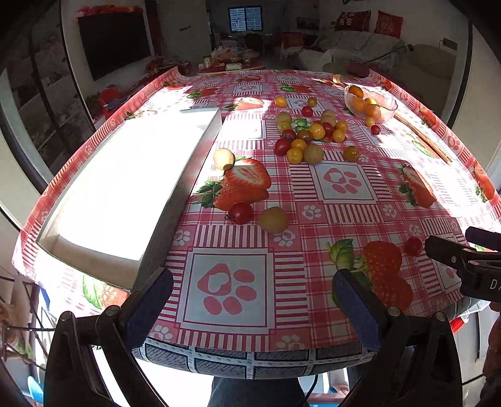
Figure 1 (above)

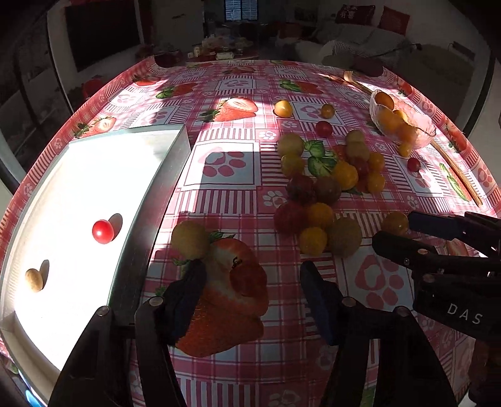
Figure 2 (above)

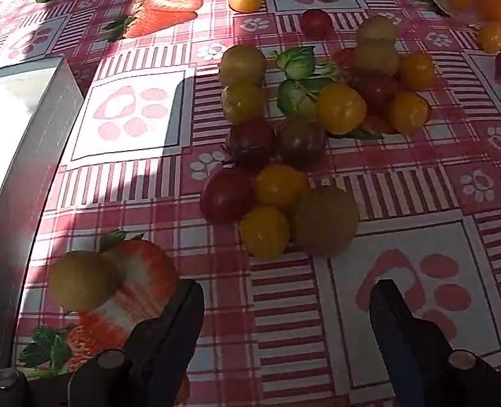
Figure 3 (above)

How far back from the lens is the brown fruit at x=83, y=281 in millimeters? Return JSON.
{"answer_mm": 130}
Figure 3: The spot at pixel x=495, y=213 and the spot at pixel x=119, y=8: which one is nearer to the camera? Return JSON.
{"answer": "spot at pixel x=495, y=213"}
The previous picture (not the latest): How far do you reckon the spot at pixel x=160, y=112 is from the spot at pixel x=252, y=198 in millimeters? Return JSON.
{"answer_mm": 235}
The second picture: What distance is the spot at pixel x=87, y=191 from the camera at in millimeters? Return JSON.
{"answer_mm": 156}
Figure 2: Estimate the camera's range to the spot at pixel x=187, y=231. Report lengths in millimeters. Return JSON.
{"answer_mm": 116}
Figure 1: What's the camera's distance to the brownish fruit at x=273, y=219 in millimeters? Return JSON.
{"answer_mm": 161}
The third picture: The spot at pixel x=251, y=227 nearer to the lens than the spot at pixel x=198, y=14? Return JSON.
{"answer": true}
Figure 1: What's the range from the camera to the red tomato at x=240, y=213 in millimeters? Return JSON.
{"answer_mm": 169}
